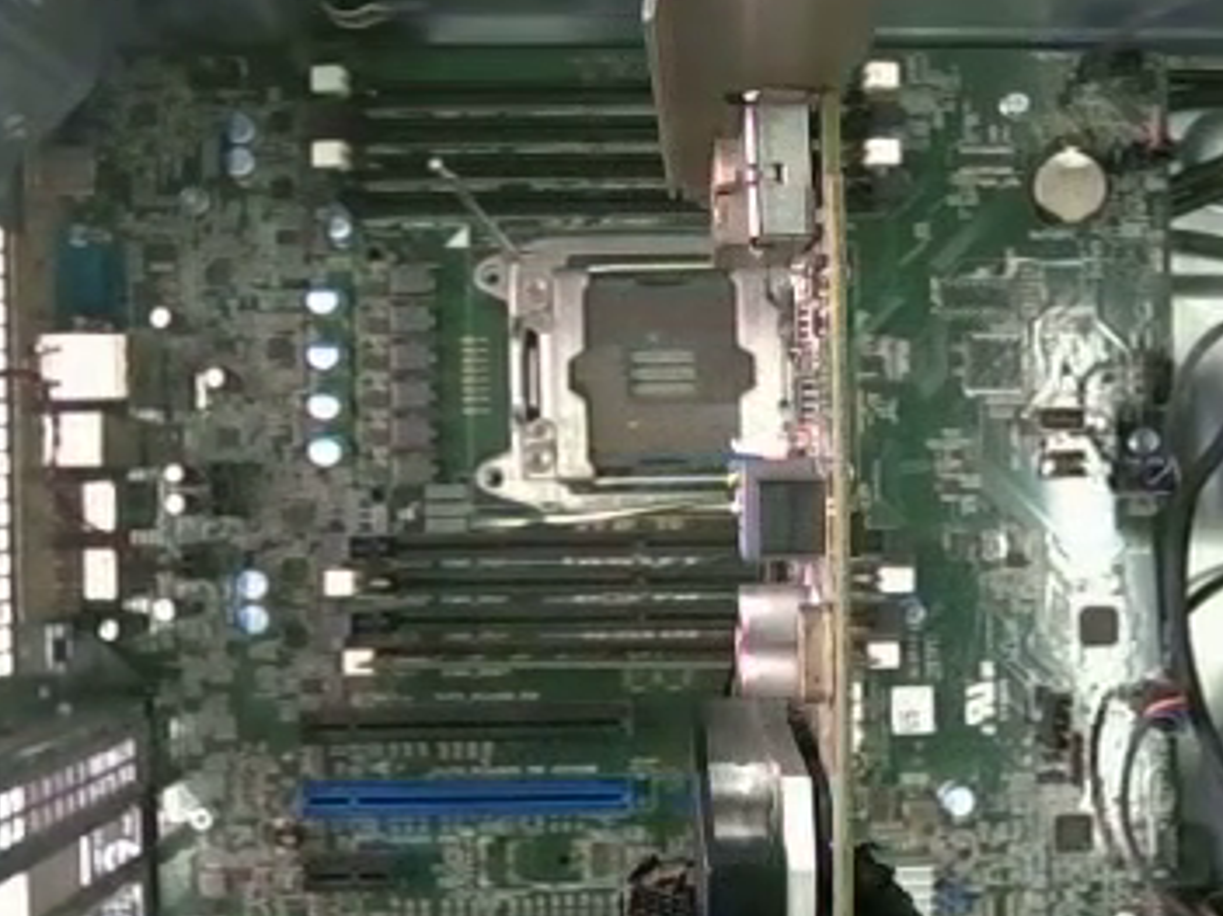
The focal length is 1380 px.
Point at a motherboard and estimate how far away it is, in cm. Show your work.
Position in the image: (423, 405)
Edge pixels: (49, 573), (1145, 529)
Size in the image = sqrt((1145 - 49)**2 + (573 - 529)**2) = 1097 px
True size ~ 29.8 cm
Depth = focal length * true size / size in the image = 1380 * 29.8 / 1097 = 37.5 cm
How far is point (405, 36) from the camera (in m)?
0.373
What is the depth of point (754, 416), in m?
0.378
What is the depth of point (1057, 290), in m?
0.384
